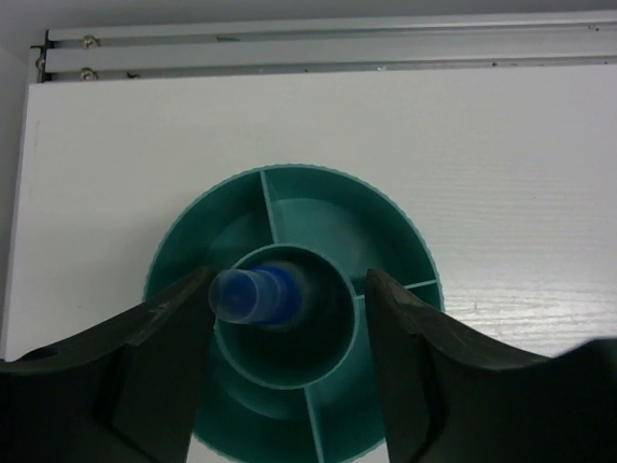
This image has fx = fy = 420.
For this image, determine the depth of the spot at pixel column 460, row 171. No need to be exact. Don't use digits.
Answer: twelve inches
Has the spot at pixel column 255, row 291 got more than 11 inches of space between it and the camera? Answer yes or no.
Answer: no
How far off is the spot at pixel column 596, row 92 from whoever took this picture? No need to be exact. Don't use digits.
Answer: twelve inches
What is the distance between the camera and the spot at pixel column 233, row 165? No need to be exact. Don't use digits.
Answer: twelve inches
